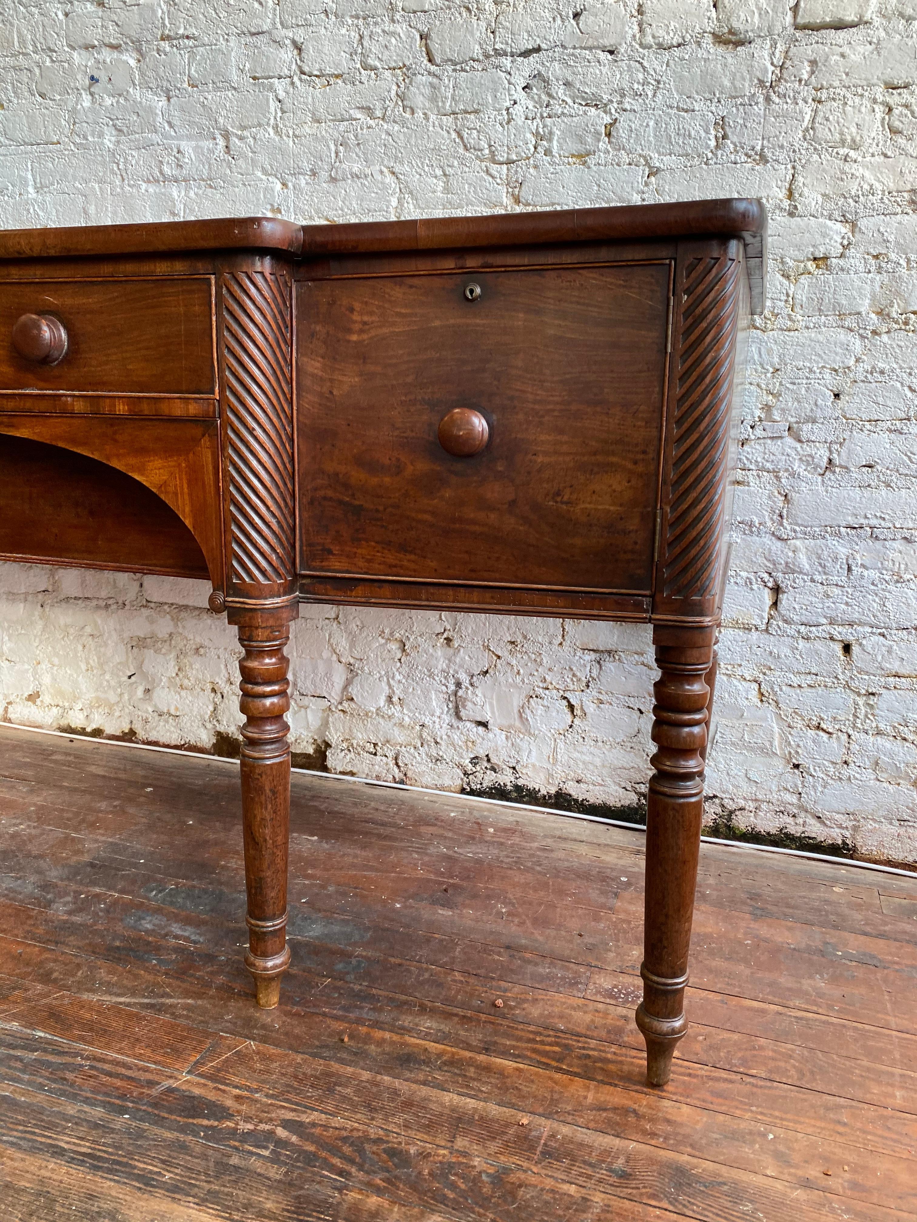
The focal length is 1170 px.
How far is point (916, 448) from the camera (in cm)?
182.1
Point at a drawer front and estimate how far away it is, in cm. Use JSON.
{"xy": [525, 401], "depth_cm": 127.9}
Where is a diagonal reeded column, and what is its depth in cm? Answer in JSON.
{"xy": [262, 582], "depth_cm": 136.2}
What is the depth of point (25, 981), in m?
1.534
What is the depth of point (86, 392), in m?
1.388
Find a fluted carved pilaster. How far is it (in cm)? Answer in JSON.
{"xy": [258, 427], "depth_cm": 132.8}
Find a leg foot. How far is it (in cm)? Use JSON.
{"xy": [673, 840], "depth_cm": 132.7}
